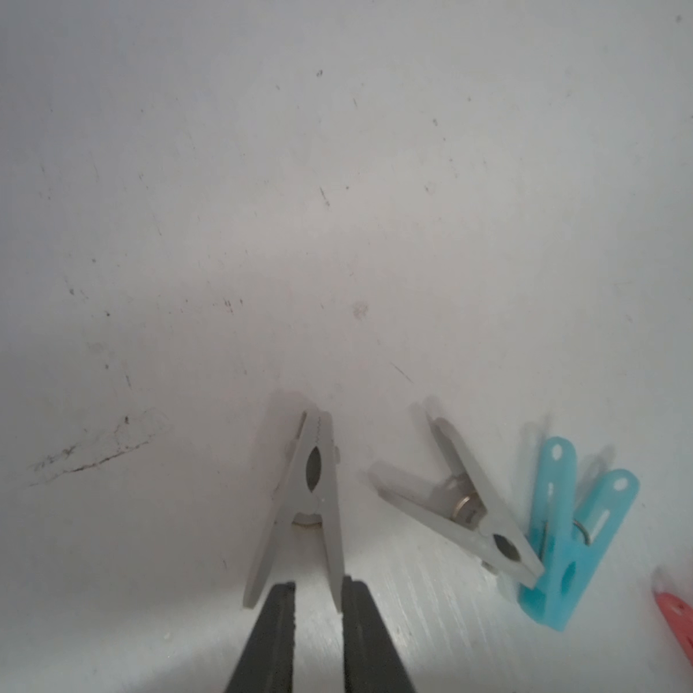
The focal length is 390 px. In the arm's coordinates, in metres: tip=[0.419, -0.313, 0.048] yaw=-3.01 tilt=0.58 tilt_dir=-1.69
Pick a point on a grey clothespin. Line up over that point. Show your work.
Grey clothespin: at (306, 499)
Where the gripper would land: (284, 549)
Error right in the picture ≈ 0.007 m
Error up in the picture ≈ 0.015 m
Picture right, in the arm's axes = (cos(yaw), sin(yaw)) = (cos(-3.01), sin(-3.01)) = (-0.991, -0.131)
Picture up, in the arm's axes = (-sin(yaw), cos(yaw)) = (0.131, -0.991)
Move = error right × picture right + error up × picture up = 0.007 × (-0.991, -0.131) + 0.015 × (0.131, -0.991) = (-0.005, -0.016) m
New position = tip + move = (0.419, -0.313) + (-0.005, -0.016) = (0.414, -0.329) m
Length of the move = √((-0.005)² + (-0.016)²) = 0.017 m
Lined up to begin with (within 0.02 m)? 0.017 < 0.02, so yes
